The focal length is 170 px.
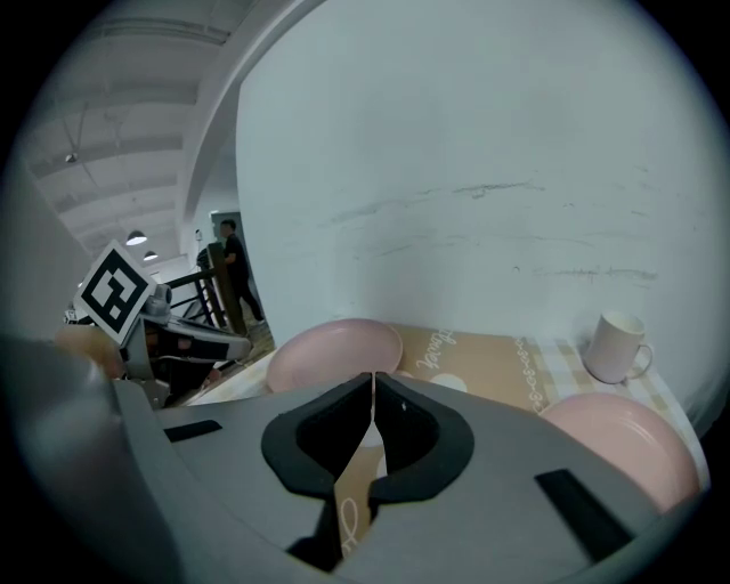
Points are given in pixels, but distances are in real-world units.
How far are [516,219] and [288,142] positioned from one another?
2.220ft

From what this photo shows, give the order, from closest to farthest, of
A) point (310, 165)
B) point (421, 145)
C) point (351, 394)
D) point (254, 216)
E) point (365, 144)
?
point (351, 394) < point (421, 145) < point (365, 144) < point (310, 165) < point (254, 216)

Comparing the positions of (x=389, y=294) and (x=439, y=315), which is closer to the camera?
(x=439, y=315)

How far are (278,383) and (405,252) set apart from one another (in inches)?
13.79

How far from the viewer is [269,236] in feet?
2.063

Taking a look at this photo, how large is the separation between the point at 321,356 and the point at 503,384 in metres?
0.332

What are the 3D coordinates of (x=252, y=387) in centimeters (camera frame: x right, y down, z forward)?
(-22.3, 18.4, 26.0)

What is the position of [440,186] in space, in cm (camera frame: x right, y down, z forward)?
(13.2, -19.7, 28.9)

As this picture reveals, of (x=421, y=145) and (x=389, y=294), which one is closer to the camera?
(x=421, y=145)

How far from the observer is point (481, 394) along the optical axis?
0.195 m

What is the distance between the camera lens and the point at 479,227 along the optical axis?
0.276 m

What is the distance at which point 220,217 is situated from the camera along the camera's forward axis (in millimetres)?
3249

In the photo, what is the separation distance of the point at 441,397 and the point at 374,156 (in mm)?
435

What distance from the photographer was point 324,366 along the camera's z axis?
308 mm

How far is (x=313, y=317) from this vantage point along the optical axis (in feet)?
2.014

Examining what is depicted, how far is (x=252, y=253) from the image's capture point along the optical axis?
756 millimetres

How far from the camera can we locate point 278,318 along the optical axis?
77.7 centimetres
